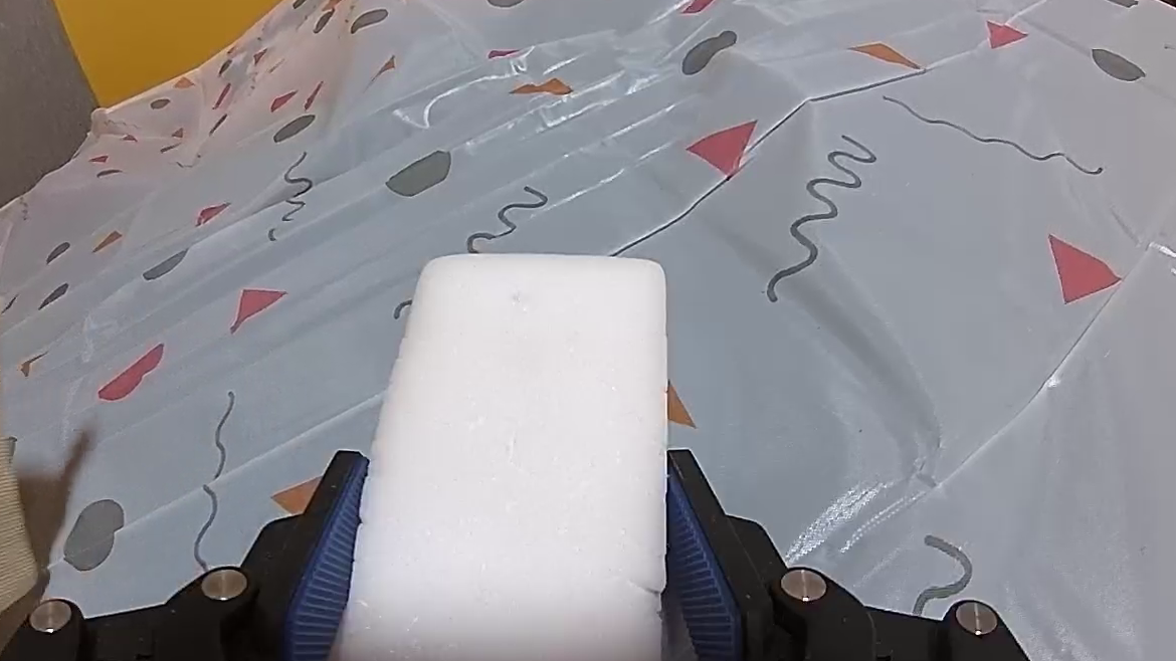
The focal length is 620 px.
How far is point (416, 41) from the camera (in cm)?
35.2
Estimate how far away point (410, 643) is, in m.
0.091
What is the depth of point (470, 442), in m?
0.112
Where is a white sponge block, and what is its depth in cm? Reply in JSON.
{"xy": [513, 512], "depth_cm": 10.2}
